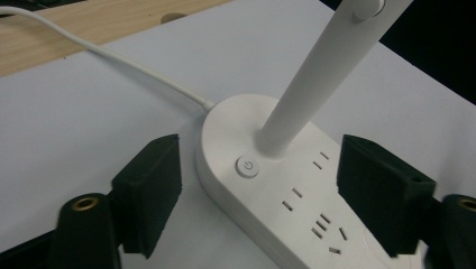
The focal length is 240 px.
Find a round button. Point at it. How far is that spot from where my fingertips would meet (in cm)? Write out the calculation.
Where the fingertips would meet: at (258, 150), depth: about 11.4 cm
Round button: at (247, 164), depth: about 16.3 cm
Ahead = object depth - fingertip depth = 16.3 - 11.4 = 4.9 cm
Right of the fingertips: about -0.3 cm
Down from the fingertips: about 1.2 cm
Total distance = sqrt(ahead^2 + right^2 + down^2) = sqrt(4.9^2 + (-0.3)^2 + 1.2^2) = 5.1 cm
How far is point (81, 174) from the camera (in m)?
0.162
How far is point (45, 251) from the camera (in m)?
0.060
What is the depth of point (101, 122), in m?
0.186
